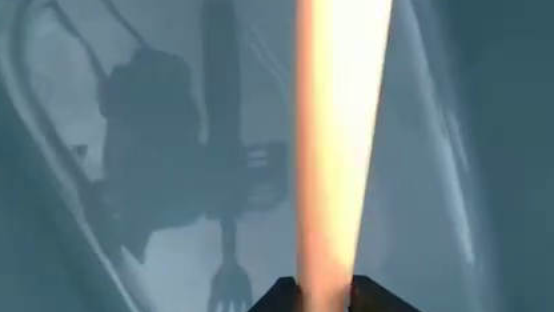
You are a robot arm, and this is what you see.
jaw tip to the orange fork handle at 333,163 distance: 4 cm
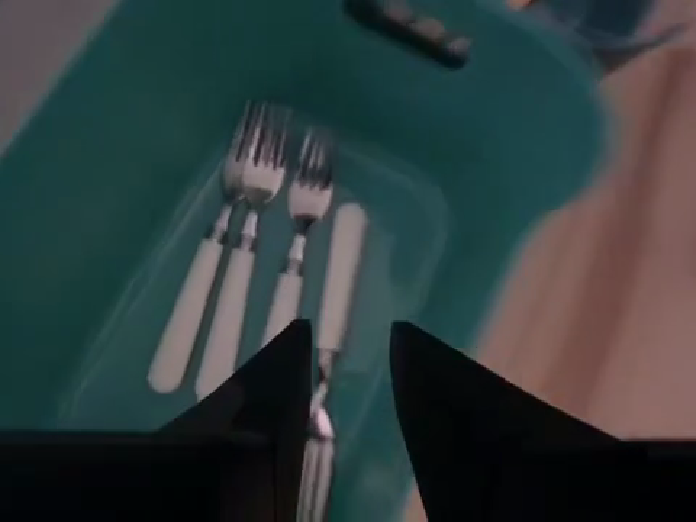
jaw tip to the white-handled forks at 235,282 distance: 16 cm
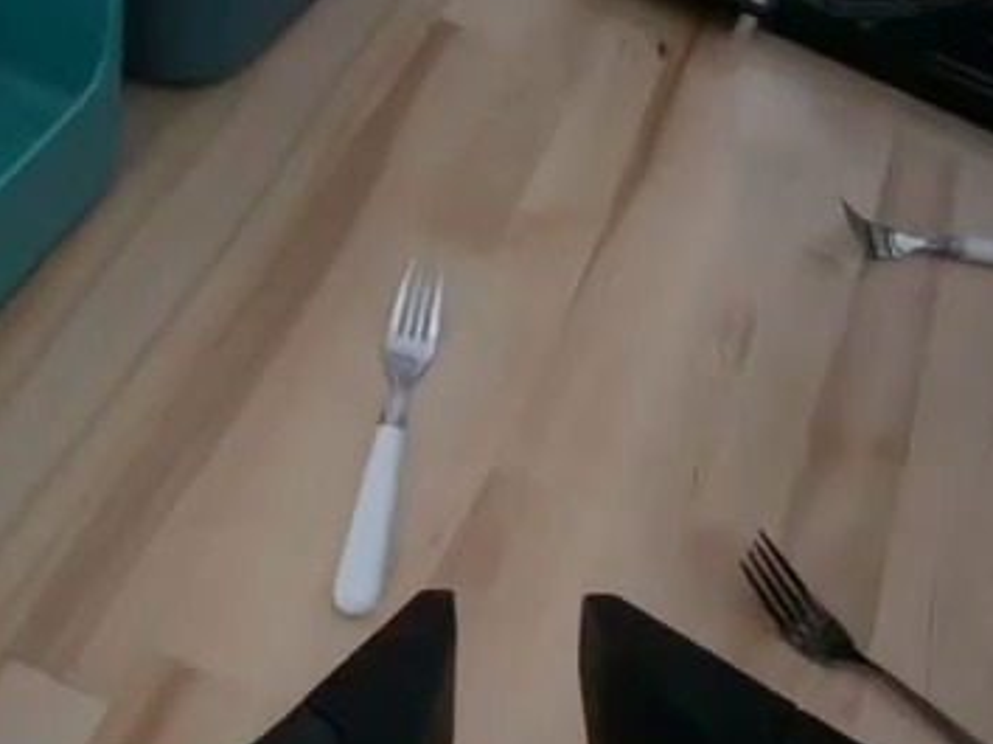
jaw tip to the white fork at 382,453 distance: 29 cm
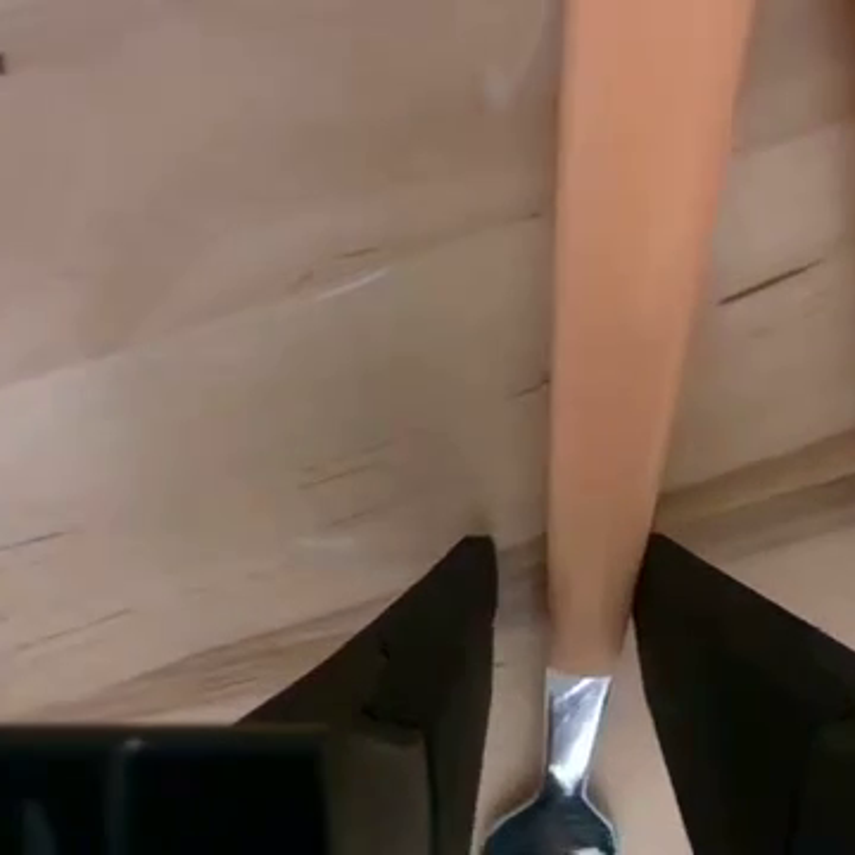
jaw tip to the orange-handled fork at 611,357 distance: 3 cm
